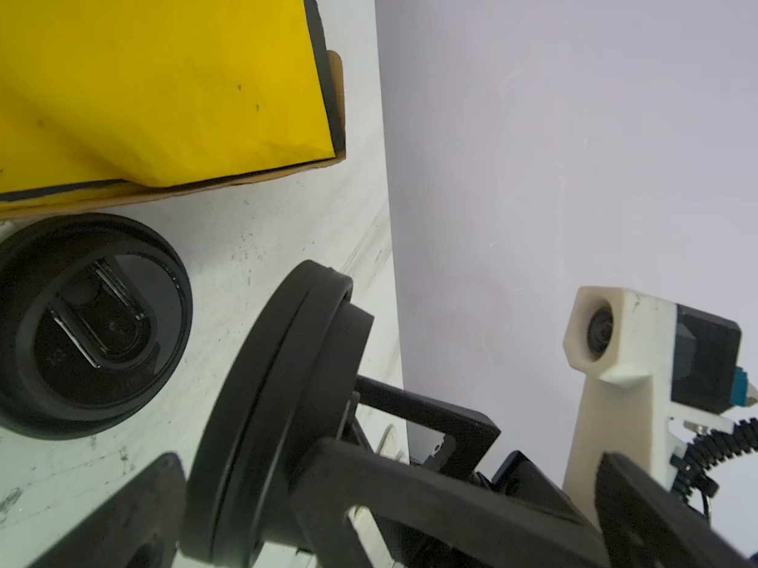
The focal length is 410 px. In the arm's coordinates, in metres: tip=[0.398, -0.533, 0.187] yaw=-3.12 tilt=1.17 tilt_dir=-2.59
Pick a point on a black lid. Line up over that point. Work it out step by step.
Black lid: pixel (278, 428)
Spot straight below the gripper: (325, 464)
Offset right in the image ≈ -0.005 m
Offset up in the image ≈ 0.008 m
Image right, in the arm's axes = (cos(yaw), sin(yaw)) = (cos(-3.12), sin(-3.12)) = (-1.000, -0.022)
Image up, in the arm's axes = (-sin(yaw), cos(yaw)) = (0.022, -1.000)
Move = offset right × image right + offset up × image up = -0.005 × (-1.000, -0.022) + 0.008 × (0.022, -1.000) = (0.005, -0.008) m
Goal = tip + move = (0.398, -0.533) + (0.005, -0.008) = (0.403, -0.541) m
Length of the move = √(0.005² + (-0.008)²) = 0.009 m
Already lined up (within 0.02 m)? 0.009 < 0.02, so yes
